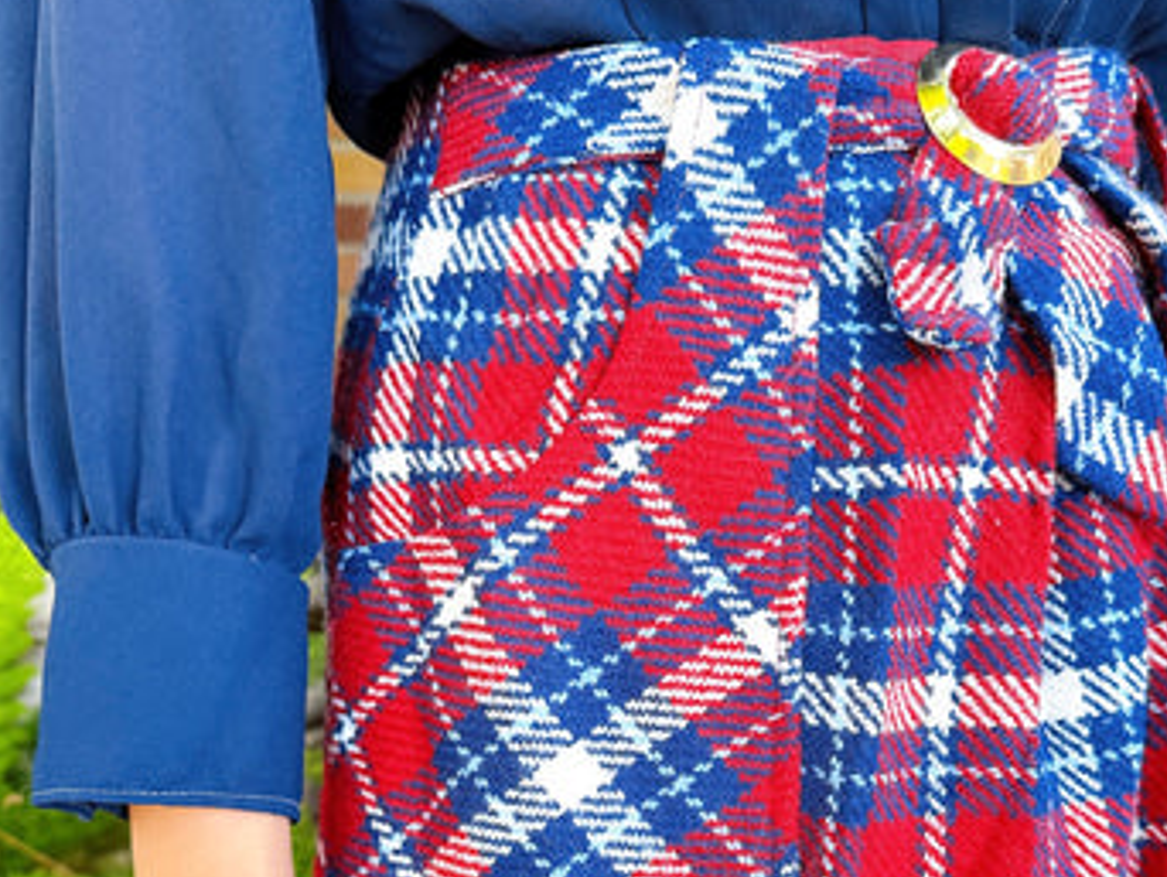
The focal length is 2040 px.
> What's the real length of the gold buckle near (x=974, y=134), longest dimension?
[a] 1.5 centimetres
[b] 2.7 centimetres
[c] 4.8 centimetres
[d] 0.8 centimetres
c
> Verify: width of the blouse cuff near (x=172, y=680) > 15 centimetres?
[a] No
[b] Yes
a
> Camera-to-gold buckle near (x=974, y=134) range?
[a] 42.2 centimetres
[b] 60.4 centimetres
b
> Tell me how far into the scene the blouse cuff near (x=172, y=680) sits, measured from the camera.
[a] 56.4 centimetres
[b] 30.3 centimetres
a
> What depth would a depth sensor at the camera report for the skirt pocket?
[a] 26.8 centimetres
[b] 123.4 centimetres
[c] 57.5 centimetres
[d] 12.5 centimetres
c
